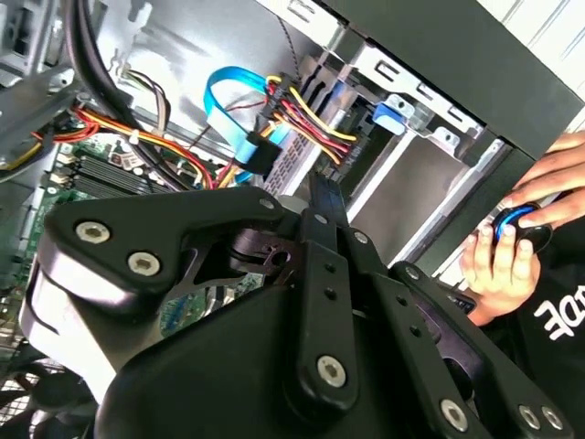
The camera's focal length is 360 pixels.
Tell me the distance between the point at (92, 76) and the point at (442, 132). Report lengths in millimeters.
193 mm
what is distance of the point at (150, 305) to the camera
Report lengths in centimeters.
7.0 cm
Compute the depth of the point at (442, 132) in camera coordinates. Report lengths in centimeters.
19.7 cm
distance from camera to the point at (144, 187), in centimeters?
33.3 cm
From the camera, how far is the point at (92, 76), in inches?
7.7 in
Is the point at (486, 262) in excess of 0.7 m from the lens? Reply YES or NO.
NO
